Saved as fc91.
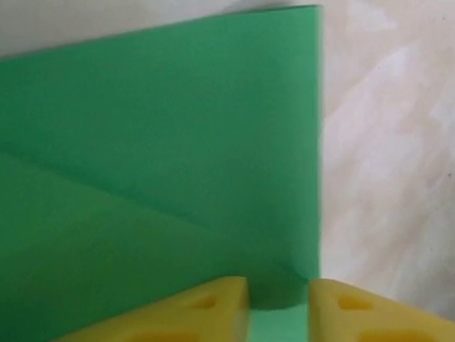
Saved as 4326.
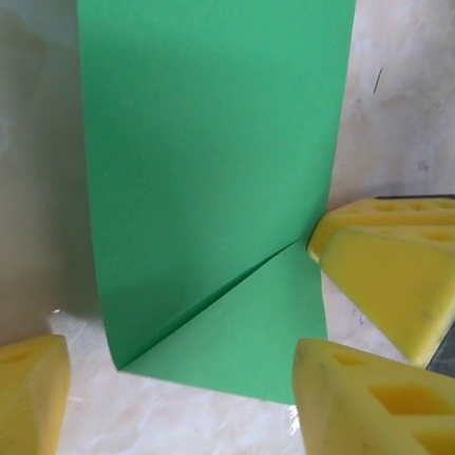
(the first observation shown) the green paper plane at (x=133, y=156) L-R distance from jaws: 0.020 meters to the left.
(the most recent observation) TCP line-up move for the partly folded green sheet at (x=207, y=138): 0.006 meters to the right, then 0.039 meters up.
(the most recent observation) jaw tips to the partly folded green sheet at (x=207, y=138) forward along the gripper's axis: 0.037 meters.
